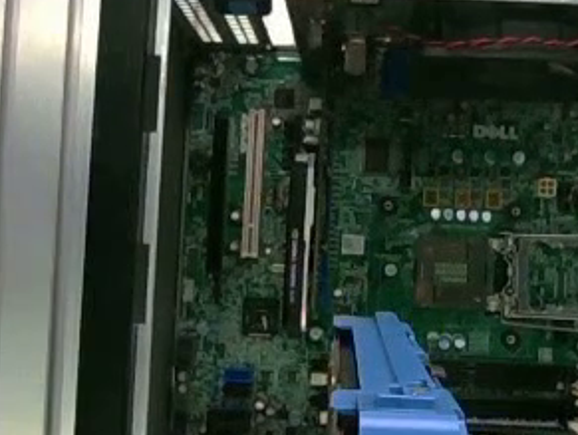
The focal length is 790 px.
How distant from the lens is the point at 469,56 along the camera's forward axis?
0.327m

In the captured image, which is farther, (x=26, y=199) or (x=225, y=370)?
(x=26, y=199)

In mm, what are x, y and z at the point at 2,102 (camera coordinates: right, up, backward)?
(-178, 72, -504)

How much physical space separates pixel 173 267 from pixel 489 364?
0.188m

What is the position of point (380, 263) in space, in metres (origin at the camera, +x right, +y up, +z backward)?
(0.054, -0.027, -0.462)

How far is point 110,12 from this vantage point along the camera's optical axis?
1.036ft

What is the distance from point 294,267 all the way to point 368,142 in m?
0.106

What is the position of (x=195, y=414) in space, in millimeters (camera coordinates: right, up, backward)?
(-53, -114, -463)

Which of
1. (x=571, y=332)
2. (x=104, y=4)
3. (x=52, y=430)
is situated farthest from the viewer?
(x=52, y=430)

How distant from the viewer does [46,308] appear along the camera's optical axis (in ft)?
1.625

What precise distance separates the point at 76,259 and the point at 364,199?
7.12 inches

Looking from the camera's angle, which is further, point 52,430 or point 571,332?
point 52,430

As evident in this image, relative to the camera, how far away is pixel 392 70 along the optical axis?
450 millimetres

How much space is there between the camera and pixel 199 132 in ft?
1.545

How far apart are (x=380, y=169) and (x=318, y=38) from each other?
3.48 inches

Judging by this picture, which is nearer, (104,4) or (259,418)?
(104,4)

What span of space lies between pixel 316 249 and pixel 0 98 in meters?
0.238

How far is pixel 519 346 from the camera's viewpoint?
454mm

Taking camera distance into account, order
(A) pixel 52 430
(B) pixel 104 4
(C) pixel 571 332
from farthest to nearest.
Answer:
1. (A) pixel 52 430
2. (C) pixel 571 332
3. (B) pixel 104 4

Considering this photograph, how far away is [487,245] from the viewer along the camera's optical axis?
0.456m

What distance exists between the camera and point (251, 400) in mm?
462

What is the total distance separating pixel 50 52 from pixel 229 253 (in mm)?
171

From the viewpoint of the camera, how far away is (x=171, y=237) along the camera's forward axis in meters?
0.404
